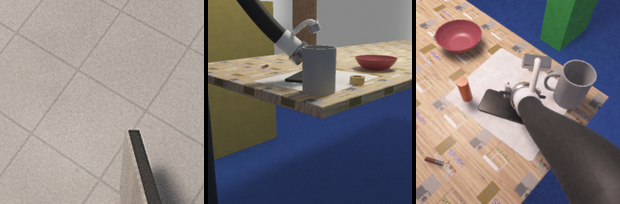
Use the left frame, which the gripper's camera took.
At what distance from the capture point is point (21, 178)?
144 millimetres

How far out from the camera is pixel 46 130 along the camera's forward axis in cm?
14.9

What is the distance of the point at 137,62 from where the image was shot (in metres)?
0.15

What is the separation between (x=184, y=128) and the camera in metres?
0.15

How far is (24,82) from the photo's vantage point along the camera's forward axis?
15.4cm

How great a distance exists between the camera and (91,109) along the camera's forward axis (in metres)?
0.15

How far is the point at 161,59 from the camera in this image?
155 millimetres

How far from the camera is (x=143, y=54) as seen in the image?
0.510 ft
